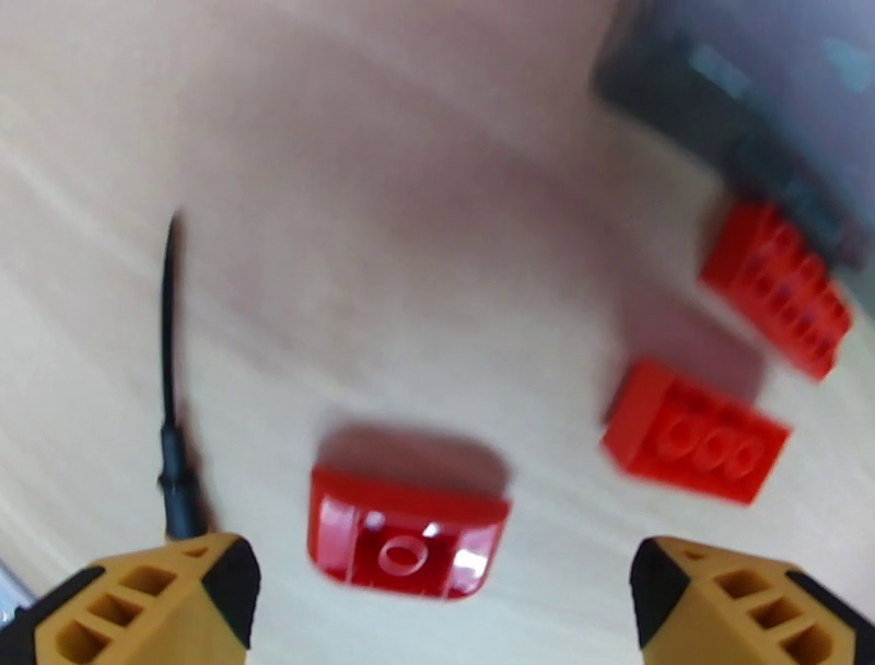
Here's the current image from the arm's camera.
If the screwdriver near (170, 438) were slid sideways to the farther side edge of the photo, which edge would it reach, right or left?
right
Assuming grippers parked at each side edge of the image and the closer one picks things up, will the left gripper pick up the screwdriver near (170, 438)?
yes
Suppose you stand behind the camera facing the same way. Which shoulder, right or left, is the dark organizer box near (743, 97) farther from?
left
